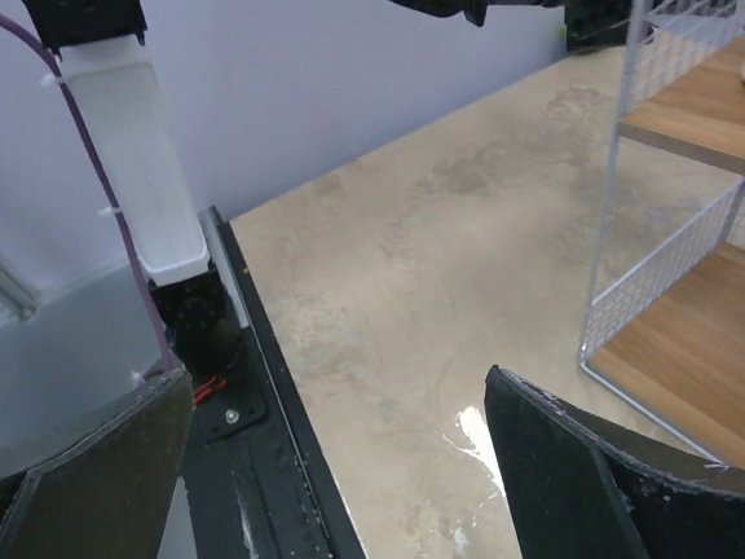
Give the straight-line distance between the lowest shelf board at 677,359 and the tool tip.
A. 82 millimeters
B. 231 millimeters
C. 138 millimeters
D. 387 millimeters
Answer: D
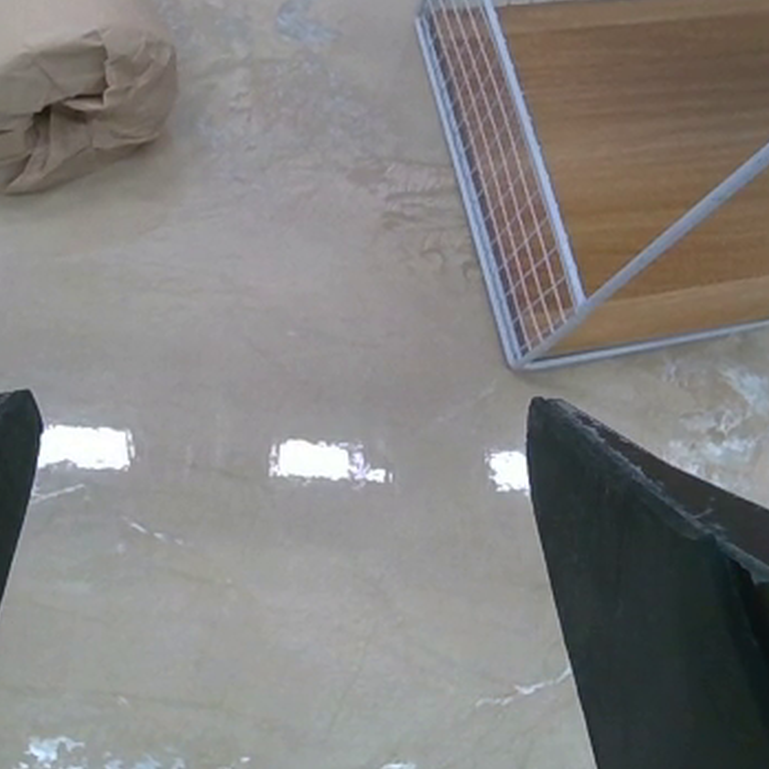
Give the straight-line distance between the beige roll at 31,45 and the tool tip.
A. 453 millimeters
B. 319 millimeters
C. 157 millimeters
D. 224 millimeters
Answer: D
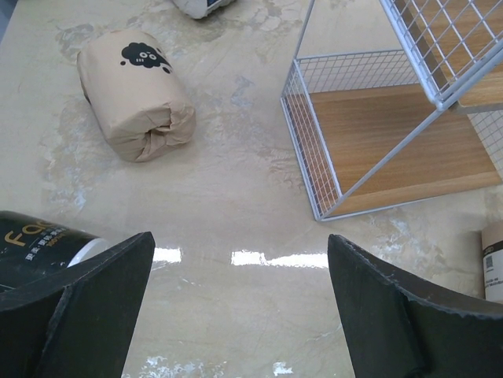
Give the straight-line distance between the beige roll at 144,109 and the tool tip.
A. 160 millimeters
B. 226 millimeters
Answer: B
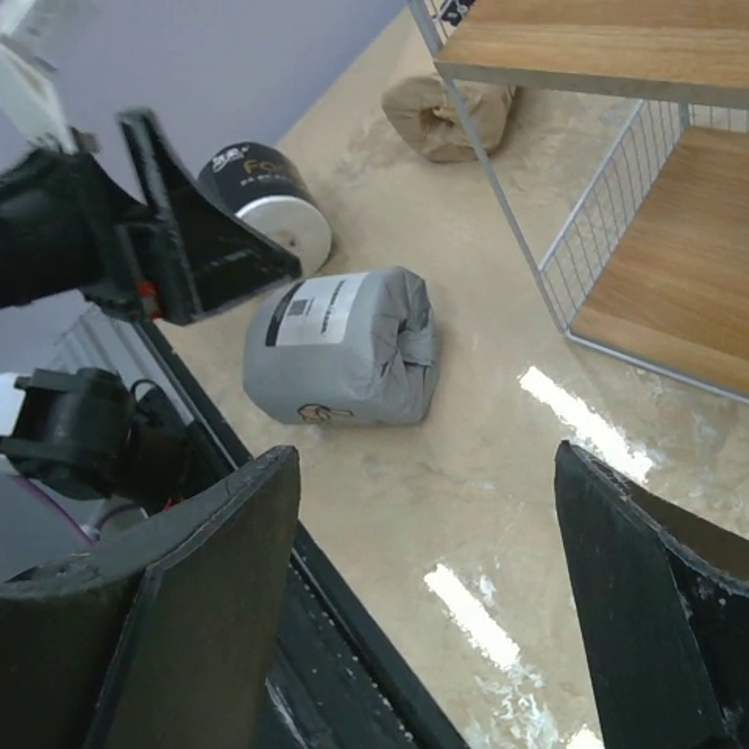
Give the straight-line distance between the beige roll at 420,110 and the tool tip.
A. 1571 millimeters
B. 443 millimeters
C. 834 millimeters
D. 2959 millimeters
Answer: B
